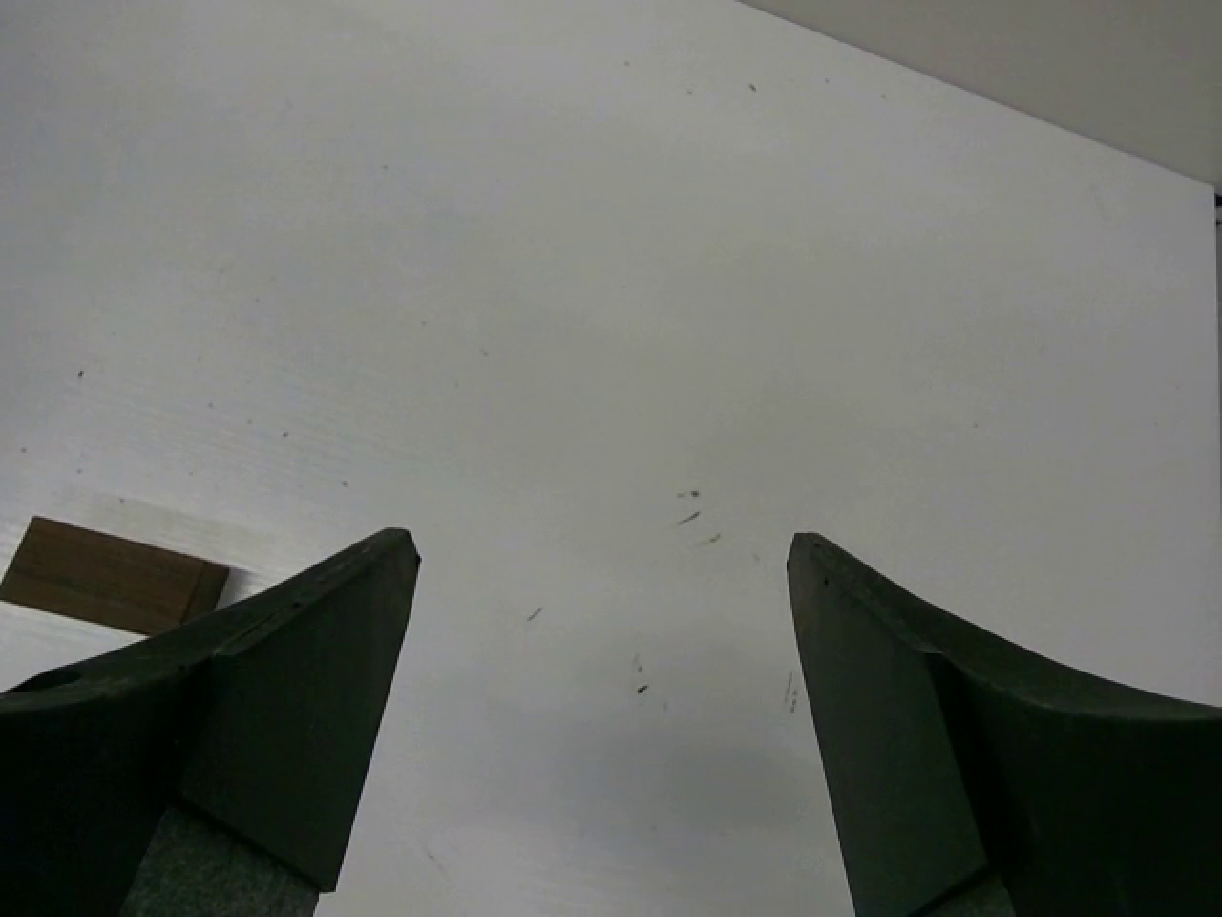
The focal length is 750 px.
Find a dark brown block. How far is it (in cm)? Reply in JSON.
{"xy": [69, 572], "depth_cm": 25.4}
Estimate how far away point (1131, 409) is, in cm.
40.7
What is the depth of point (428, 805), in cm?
28.5
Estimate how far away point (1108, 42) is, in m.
0.395
